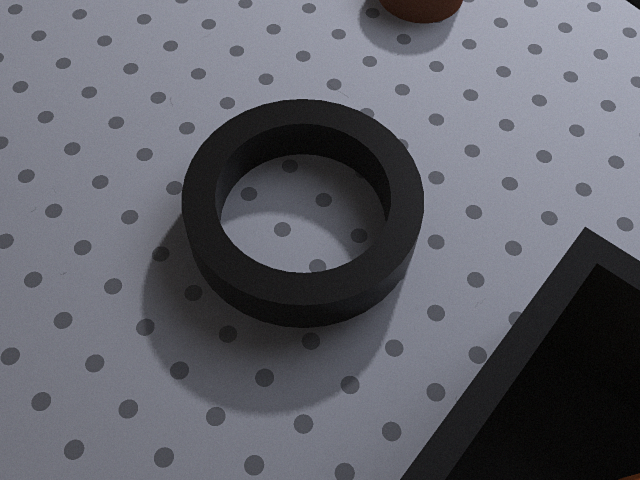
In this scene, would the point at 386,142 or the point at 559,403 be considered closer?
the point at 559,403

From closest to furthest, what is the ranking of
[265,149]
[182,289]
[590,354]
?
[590,354], [182,289], [265,149]

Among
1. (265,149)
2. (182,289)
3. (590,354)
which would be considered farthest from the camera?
(265,149)

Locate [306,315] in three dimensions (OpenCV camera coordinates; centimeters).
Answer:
(-0.6, 3.1, 29.9)

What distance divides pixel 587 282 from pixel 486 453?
3.13 inches

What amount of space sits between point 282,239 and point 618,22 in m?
0.229

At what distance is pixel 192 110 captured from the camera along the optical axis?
365mm

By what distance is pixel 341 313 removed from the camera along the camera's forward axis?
0.304m

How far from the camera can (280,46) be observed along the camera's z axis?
387mm

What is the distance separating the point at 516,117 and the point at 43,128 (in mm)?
235

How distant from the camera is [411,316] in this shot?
0.314 m

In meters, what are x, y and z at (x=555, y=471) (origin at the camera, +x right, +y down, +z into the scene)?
(0.091, 0.089, 0.281)

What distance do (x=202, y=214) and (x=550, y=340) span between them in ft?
0.504

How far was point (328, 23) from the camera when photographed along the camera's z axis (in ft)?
1.301

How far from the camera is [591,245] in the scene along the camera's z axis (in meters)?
0.247

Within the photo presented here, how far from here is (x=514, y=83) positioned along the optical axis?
379mm

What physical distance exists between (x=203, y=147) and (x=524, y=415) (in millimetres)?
177

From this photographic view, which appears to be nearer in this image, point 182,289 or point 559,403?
point 559,403

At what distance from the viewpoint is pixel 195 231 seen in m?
0.304

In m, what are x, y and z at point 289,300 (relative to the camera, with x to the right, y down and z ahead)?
(-0.012, 0.024, 0.290)

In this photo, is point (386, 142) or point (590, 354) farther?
point (386, 142)

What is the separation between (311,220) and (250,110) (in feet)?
0.190

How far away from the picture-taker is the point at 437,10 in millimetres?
391
